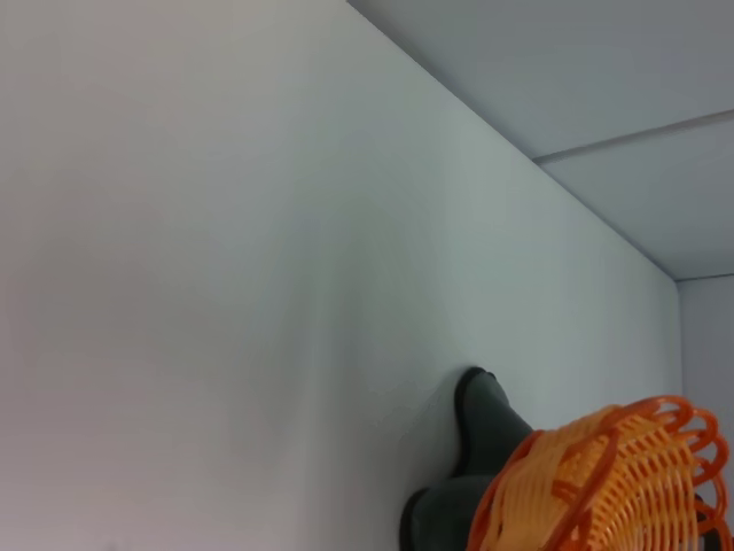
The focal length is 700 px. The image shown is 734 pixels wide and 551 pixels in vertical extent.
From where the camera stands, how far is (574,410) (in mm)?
584

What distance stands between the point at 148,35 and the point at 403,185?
173mm

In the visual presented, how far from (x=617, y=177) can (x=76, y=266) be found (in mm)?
456

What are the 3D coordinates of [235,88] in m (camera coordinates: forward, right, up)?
(0.340, -0.063, 0.094)

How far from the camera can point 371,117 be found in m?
0.41

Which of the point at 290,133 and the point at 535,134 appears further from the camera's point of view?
the point at 535,134

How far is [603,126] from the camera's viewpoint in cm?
51.9

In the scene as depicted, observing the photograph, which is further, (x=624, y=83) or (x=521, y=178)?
(x=521, y=178)

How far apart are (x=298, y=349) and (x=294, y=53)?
6.08 inches

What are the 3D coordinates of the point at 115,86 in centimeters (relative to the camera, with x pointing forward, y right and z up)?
(29.8, -10.6, 8.3)

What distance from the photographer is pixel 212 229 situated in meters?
0.32

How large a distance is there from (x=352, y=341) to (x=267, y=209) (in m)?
0.09

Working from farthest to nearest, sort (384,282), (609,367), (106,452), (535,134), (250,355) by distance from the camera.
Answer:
(609,367) → (535,134) → (384,282) → (250,355) → (106,452)

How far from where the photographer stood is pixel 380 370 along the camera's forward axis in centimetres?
39.6

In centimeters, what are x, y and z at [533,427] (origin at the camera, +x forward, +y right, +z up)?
(53.0, 12.6, -10.8)

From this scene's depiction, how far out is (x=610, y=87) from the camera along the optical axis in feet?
1.55

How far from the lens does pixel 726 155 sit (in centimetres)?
54.5

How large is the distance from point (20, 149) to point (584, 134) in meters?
0.40

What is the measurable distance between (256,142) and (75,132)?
0.09 meters

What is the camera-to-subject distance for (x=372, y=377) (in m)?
0.39

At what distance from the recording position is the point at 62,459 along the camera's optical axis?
0.884 ft

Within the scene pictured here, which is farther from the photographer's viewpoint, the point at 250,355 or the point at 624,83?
the point at 624,83

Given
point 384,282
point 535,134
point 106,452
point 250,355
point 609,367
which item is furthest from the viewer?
point 609,367
